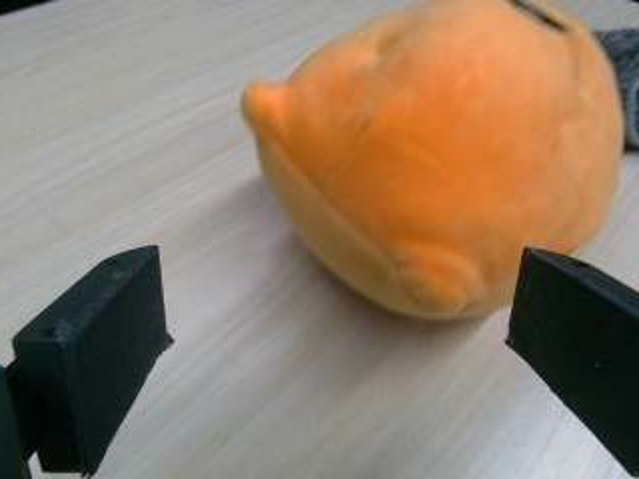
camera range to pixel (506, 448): 16.0 cm
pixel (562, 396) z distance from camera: 8.5 cm
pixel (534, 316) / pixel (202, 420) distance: 12.3 cm
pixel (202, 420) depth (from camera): 16.0 cm
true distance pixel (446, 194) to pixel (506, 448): 10.0 cm
